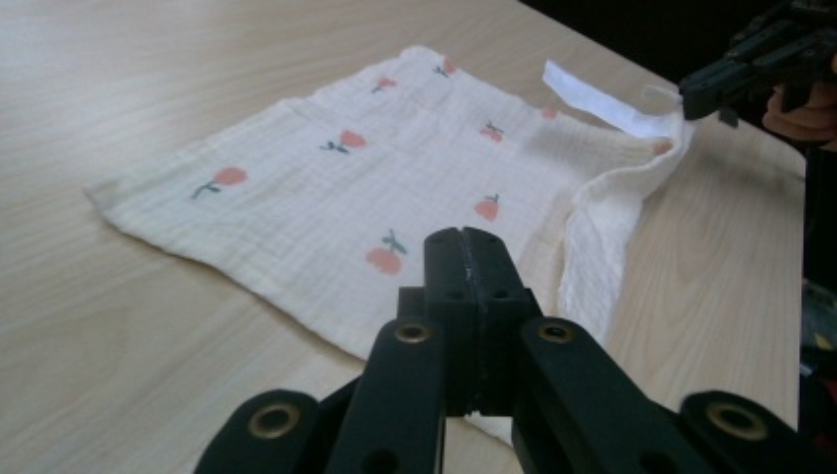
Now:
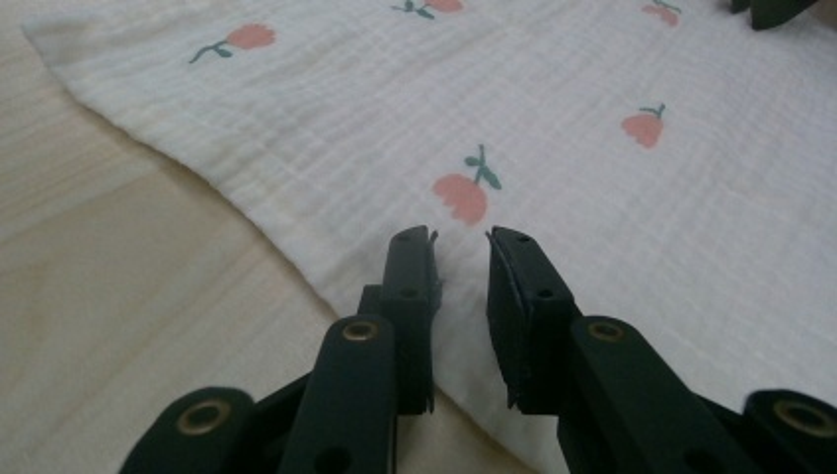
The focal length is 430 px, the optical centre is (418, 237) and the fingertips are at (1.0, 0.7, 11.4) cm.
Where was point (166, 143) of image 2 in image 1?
[192, 252]
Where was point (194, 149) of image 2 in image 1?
[212, 253]
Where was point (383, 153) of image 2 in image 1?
[331, 242]
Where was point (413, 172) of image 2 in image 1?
[351, 252]
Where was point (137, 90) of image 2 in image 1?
[162, 220]
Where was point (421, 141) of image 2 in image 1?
[353, 232]
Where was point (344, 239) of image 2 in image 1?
[317, 296]
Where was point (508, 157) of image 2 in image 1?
[408, 235]
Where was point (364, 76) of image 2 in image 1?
[309, 195]
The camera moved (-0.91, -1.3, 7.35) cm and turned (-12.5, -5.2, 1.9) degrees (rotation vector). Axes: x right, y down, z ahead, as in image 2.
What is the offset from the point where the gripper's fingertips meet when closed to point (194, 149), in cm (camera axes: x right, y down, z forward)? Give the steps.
Match in image 1: (212, 253)
Lens distortion: small
With the camera's turn undone = (212, 253) rotated by (12.5, 5.2, -1.9) degrees = (255, 166)
Parallax in x = 255 - 194 = 61 px
Pixels from centre = 255 - 418 = -163 px
Depth = (focal length * move right - pixels from centre * move ahead) / parallax = (430 * (-0.91) - (-163) * 7.35) / 61 = (-391.3 - (-1198.05)) / 61 = 806.75 / 61 = 13.2 cm
Right of the camera = (x - centre x) * depth / focal length = (194 - 418) * 13.2 / 430 = -6.9 cm
Down from the camera = (y - centre y) * depth / focal length = (149 - 237) * 13.2 / 430 = -2.7 cm
Offset = (right, down, depth) - fingertips = (-6.9, -2.7, 13.2) - (1.0, 0.7, 11.4) = (-7.9, -3.4, 1.8) cm
Would closing now pinch that exact spot? no
